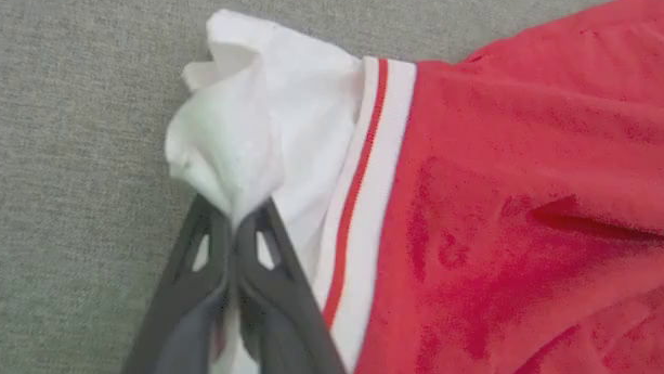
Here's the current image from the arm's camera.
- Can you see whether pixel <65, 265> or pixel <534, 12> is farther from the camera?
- Pixel <534, 12>
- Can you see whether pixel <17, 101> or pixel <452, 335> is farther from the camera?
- Pixel <452, 335>
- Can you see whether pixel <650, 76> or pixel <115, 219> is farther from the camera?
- Pixel <650, 76>
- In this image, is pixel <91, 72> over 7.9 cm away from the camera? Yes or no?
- Yes
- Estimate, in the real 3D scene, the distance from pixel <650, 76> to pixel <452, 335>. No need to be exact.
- Approx. 18 cm
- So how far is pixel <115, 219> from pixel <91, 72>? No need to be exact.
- Approx. 5 cm
